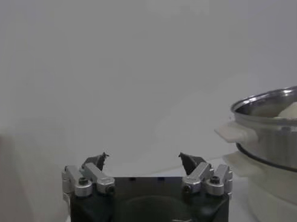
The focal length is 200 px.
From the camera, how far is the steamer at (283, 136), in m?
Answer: 0.283 m
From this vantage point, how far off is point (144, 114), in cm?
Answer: 65.5 cm
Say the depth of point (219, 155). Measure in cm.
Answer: 71.2 cm
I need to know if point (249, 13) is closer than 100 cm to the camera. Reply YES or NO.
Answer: YES
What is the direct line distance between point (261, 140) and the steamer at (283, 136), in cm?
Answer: 3.5 cm
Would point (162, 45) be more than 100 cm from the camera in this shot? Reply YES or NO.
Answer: NO
